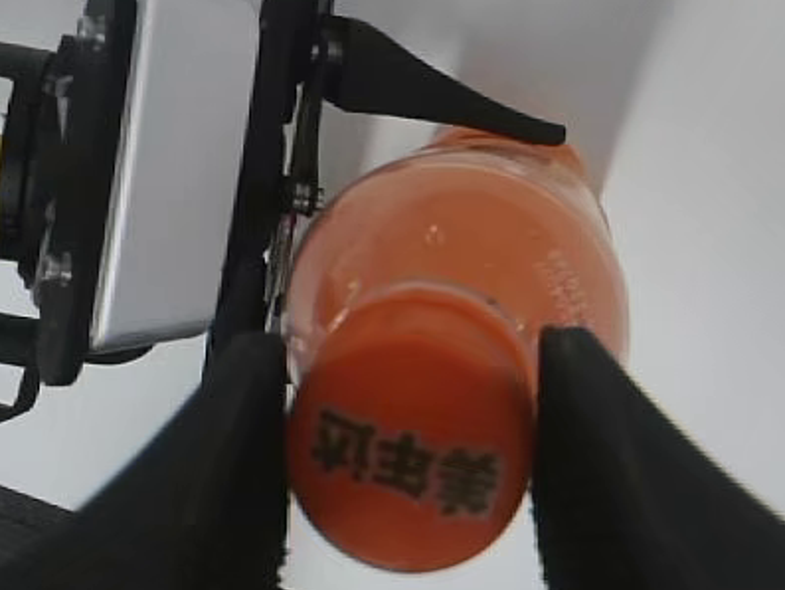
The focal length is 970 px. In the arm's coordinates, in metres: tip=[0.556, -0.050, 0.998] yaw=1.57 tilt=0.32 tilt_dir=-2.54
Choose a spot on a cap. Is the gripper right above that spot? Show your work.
Cap: pixel (410, 450)
Where the gripper would land: (416, 406)
Gap right in the picture ≈ 0.001 m
Gap up in the picture ≈ -0.001 m
Picture right, in the arm's axes = (cos(yaw), sin(yaw)) = (cos(1.57), sin(1.57)) = (0.001, 1.000)
Picture up, in the arm's axes = (-sin(yaw), cos(yaw)) = (-1.000, 0.001)
Move = gap right × picture right + gap up × picture up = 0.001 × (0.001, 1.000) + (-0.001) × (-1.000, 0.001) = (0.001, 0.001) m
Target = tip + move = (0.556, -0.050) + (0.001, 0.001) = (0.557, -0.049) m
Length of the move = √(0.001² + 0.001²) = 0.001 m
Lined up (within 0.02 m)? 0.001 < 0.02, so yes
